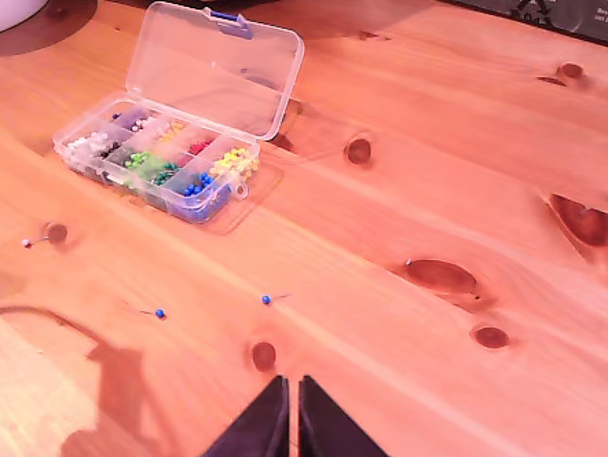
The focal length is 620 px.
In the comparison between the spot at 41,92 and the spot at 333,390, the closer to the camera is the spot at 333,390.
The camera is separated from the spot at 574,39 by 43.7 cm.
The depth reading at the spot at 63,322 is 30.9 cm.
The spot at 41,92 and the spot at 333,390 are 34.8 cm apart.
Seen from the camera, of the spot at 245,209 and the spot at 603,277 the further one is the spot at 245,209.
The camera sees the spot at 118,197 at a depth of 37.7 cm.
